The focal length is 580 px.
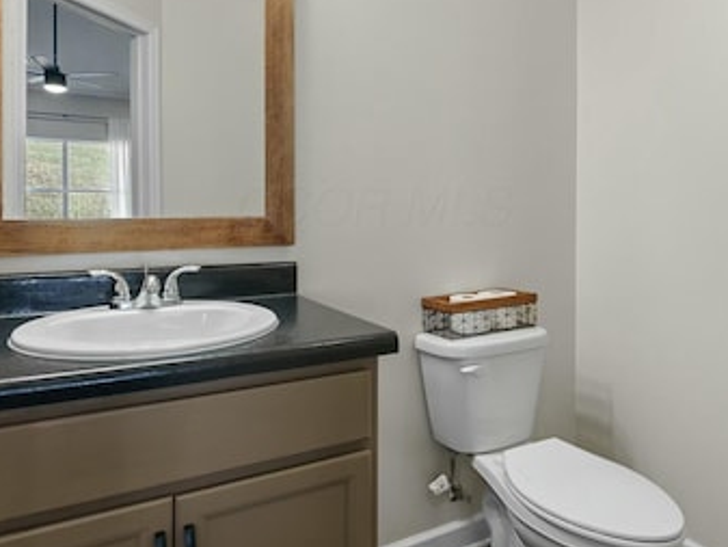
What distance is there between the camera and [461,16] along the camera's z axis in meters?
1.82

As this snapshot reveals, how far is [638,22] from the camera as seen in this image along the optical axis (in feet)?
6.17

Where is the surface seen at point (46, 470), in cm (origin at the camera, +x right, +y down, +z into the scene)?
(-47, 29, 91)

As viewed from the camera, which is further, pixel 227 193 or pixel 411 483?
pixel 411 483

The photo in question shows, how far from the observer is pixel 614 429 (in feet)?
7.00

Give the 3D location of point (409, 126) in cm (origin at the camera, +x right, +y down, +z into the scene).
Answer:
(14, -47, 177)

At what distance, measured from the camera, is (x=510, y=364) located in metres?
1.80

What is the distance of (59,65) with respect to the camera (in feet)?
4.26

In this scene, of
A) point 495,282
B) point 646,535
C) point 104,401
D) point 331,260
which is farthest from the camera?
point 495,282

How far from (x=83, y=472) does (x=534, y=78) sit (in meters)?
1.80

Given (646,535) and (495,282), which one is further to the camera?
(495,282)

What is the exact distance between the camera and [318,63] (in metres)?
1.59

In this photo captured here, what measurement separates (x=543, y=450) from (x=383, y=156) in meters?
0.96

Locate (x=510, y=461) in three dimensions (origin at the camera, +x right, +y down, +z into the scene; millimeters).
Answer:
(397, 496, 1627)

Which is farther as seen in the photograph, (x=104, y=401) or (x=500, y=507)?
(x=500, y=507)

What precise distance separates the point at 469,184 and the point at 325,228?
1.81 feet

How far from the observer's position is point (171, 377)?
95 cm

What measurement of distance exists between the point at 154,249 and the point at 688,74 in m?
1.68

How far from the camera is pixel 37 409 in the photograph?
897mm

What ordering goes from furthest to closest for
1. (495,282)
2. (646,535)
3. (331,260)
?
(495,282), (331,260), (646,535)

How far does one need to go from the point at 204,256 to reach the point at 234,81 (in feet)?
1.55

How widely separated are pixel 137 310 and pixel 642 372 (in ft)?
5.35

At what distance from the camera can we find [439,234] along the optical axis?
1.88m
